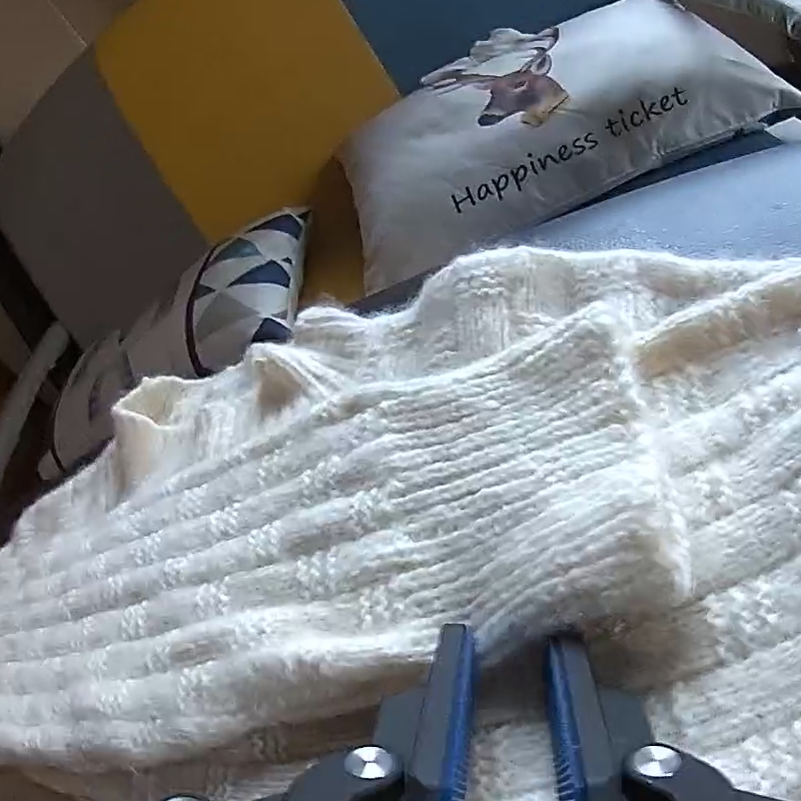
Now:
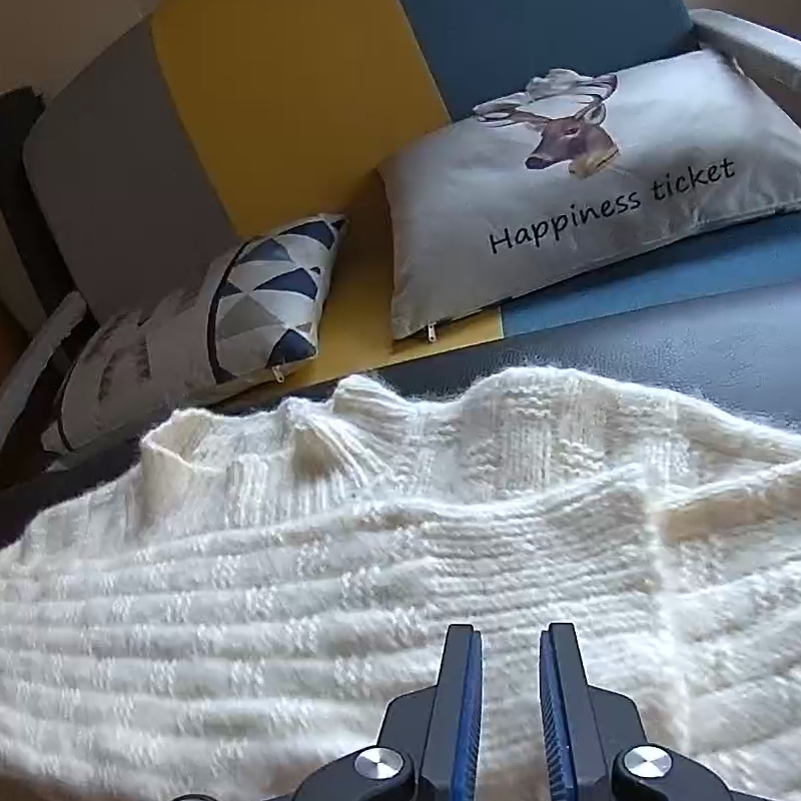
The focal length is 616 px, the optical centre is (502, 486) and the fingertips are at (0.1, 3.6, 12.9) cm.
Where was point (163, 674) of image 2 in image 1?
[134, 618]
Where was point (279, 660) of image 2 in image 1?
[243, 573]
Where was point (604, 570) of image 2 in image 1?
[575, 411]
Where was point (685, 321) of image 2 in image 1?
[639, 204]
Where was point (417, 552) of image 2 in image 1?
[375, 432]
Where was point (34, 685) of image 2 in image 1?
[19, 664]
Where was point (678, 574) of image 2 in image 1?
[656, 409]
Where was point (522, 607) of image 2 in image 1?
[490, 465]
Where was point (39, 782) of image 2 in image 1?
[26, 761]
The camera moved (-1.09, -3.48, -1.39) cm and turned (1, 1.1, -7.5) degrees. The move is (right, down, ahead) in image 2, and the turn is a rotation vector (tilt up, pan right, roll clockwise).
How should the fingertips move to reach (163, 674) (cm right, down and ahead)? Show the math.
Match in image 1: (134, 618)
Lens distortion: too large to triangulate
Depth: about 18.3 cm
Right of the camera: about -11.7 cm
Down from the camera: about 6.5 cm
From the fingertips = (right, down, depth) - fingertips = (-11.7, 6.5, 18.3) - (0.1, 3.6, 12.9) = (-11.8, 2.9, 5.4) cm
Between the fingers? no
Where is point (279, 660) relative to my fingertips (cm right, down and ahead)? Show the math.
Match in image 1: (243, 573)
Lens distortion: too large to triangulate
Depth: about 17.2 cm
Right of the camera: about -6.7 cm
Down from the camera: about 5.3 cm
From the fingertips = (right, down, depth) - fingertips = (-6.7, 5.3, 17.2) - (0.1, 3.6, 12.9) = (-6.8, 1.7, 4.3) cm
Between the fingers? no
